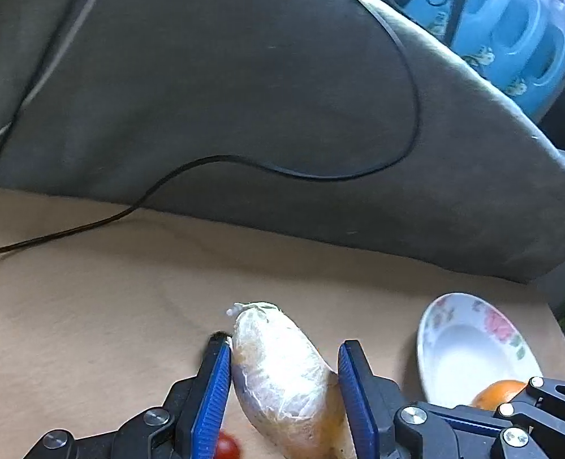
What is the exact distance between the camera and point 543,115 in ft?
3.666

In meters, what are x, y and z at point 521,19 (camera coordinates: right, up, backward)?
(0.391, 0.362, -0.398)

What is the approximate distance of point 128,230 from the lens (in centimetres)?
22.2

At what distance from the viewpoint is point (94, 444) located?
66mm

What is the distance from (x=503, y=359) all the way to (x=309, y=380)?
27.4 centimetres

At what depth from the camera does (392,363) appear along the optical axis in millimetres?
239

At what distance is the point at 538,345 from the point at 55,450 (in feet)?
1.613

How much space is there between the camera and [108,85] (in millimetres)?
175

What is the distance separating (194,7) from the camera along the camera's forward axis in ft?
0.507

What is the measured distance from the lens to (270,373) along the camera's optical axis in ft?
0.358

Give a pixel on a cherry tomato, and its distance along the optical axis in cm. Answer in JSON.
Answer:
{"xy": [227, 457], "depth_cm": 13.2}

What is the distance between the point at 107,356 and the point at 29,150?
0.149 m

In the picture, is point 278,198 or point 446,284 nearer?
point 278,198

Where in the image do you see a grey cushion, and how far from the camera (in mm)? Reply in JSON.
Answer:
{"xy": [190, 72], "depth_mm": 181}

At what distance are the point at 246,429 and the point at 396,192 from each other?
0.693 feet

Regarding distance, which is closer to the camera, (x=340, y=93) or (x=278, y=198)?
(x=340, y=93)

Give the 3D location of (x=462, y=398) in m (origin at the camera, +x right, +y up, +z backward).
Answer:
(0.148, -0.135, -0.233)

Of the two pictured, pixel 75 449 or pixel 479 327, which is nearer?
pixel 75 449

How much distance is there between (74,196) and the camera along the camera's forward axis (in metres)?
0.220

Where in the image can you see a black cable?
[201,162]
